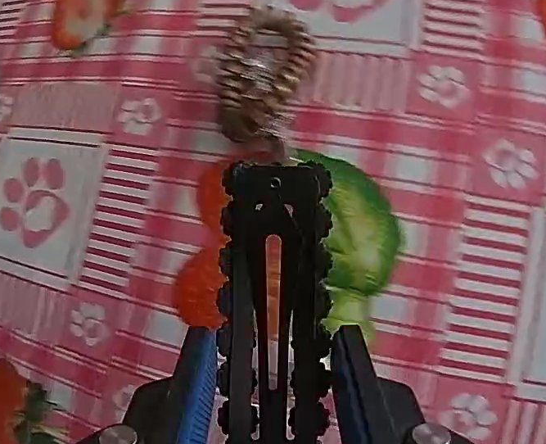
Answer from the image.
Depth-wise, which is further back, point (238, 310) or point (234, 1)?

Point (234, 1).

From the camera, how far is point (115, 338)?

8 in.

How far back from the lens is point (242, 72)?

8 in.

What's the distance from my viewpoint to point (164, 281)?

8 in.

